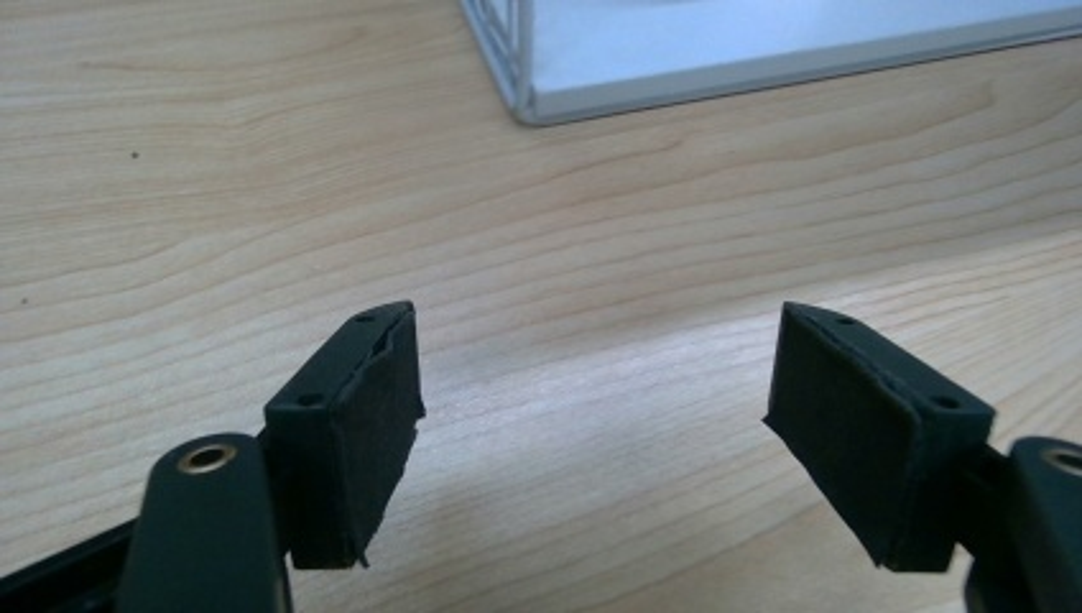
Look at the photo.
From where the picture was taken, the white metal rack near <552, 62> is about 18 centimetres away.
